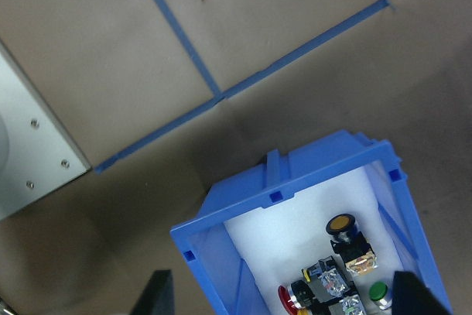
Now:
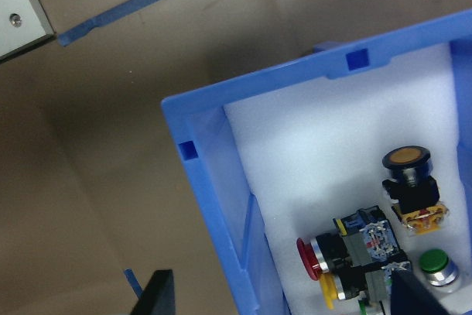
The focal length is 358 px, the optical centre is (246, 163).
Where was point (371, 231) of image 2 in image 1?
[326, 277]
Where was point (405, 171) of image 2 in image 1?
[340, 235]
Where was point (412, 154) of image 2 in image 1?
[343, 221]
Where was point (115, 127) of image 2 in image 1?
[140, 222]
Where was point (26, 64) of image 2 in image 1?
[74, 189]
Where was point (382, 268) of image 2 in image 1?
[340, 301]
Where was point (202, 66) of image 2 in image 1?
[194, 174]
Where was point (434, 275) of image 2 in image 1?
[380, 302]
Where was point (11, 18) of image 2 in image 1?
[63, 163]
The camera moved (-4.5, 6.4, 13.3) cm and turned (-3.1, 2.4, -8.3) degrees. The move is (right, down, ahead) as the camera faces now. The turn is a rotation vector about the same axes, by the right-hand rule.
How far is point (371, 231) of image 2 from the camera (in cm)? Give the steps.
Match in image 1: (326, 277)
Lens distortion: small
Corrected for the turn = (326, 277) rotated by (3.1, -2.4, 8.3) degrees = (294, 264)
Disparity in x = 294 − 371 = -77 px
Pixels from centre = 294 − 246 = 48 px
Depth = (focal length × move right − pixels from centre × move ahead) / disparity = (358 × (-4.5) − 48 × 13.3) / (-77) = (-1611 − 638.4) / (-77) = -2249.4 / (-77) = 29.2 cm
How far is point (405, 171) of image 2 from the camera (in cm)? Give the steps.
Match in image 1: (340, 235)
Lens distortion: small
Corrected for the turn = (340, 235) rotated by (3.1, -2.4, 8.3) degrees = (314, 226)
Disparity in x = 314 − 405 = -91 px
Pixels from centre = 314 − 246 = 68 px
Depth = (focal length × move right − pixels from centre × move ahead) / disparity = (358 × (-4.5) − 68 × 13.3) / (-91) = (-1611 − 904.4) / (-91) = -2515.4 / (-91) = 27.6 cm
